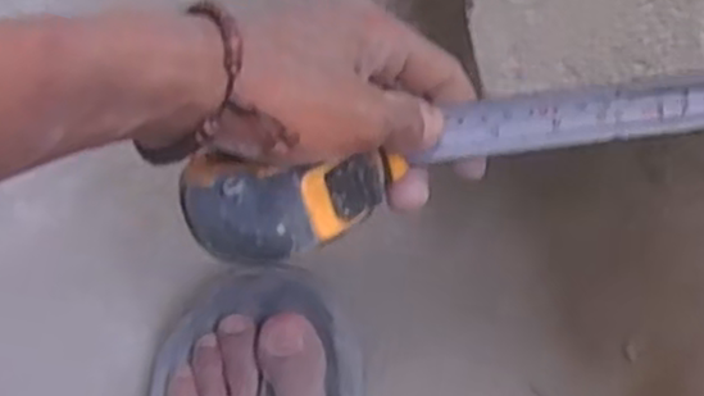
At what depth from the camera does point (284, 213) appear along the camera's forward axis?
321 mm

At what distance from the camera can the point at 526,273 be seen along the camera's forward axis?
1.497 feet

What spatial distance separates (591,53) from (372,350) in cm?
20.0

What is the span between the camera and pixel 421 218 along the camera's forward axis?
46.1cm

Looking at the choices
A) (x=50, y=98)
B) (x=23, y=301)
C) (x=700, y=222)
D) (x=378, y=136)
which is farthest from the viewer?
(x=23, y=301)

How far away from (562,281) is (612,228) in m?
0.04

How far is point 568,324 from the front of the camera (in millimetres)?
452

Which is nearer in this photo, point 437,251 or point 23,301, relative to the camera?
point 437,251

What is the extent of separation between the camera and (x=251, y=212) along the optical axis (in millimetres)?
323

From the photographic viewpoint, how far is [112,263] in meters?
0.51

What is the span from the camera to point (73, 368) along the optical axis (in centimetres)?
52.0

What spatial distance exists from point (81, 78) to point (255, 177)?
80 mm

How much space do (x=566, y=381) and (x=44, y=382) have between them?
28.7cm

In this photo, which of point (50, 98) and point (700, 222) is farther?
point (700, 222)

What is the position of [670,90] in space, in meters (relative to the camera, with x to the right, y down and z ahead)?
(0.125, -0.042, 0.339)

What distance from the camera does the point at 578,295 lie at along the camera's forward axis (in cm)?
45.1

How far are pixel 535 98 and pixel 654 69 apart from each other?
1.91 inches

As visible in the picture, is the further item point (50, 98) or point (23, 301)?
point (23, 301)

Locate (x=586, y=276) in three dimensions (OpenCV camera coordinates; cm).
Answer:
(12.0, 4.0, 45.0)

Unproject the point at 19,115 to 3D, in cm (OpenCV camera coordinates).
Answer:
(-9.1, -2.3, 25.1)

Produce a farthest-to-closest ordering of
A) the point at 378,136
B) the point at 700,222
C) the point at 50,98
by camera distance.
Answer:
the point at 700,222
the point at 378,136
the point at 50,98

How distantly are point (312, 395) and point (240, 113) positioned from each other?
0.681 feet

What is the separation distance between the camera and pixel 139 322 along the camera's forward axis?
0.51 meters
